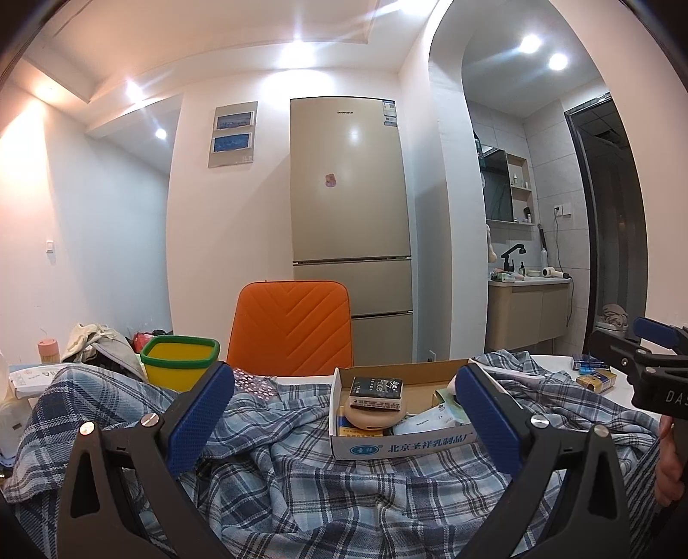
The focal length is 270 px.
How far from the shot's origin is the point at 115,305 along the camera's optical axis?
2115mm

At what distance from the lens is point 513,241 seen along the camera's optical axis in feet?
5.700

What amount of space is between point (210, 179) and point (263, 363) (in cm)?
137.0

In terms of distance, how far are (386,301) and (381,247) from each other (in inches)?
9.24

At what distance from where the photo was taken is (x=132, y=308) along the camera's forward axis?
2.383 meters

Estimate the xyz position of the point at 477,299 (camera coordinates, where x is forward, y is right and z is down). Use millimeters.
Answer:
(1279, 715, 65)

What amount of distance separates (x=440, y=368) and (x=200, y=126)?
201.4 cm

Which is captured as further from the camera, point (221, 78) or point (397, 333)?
point (221, 78)

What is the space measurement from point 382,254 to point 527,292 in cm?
95.2

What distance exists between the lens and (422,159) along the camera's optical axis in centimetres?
144.0

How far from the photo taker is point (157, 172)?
2.681m

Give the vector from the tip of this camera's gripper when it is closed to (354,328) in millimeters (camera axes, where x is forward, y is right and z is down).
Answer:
(1008, 50, 147)

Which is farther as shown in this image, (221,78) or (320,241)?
(221,78)

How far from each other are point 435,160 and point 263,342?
1.273 metres

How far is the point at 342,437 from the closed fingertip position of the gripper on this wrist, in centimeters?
17.3

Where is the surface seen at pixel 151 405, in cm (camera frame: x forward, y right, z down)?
(16.4, -16.3, 10.1)

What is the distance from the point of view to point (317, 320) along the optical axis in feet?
2.245

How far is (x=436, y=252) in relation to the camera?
55.68 inches

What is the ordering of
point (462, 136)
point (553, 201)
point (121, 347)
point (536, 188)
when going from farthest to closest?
1. point (536, 188)
2. point (553, 201)
3. point (462, 136)
4. point (121, 347)

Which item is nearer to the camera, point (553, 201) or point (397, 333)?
point (397, 333)

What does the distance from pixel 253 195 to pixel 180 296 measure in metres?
0.825

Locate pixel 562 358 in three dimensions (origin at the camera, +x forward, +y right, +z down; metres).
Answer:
(0.437, 0.509, 0.166)

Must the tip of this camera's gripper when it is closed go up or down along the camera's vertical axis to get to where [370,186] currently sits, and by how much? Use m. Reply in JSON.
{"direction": "up", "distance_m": 0.473}

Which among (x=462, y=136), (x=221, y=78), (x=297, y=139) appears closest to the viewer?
(x=297, y=139)

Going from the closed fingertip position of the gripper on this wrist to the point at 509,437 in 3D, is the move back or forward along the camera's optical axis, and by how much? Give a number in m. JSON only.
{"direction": "back", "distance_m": 0.071}

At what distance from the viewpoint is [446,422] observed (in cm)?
25.7

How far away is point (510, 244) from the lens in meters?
1.736
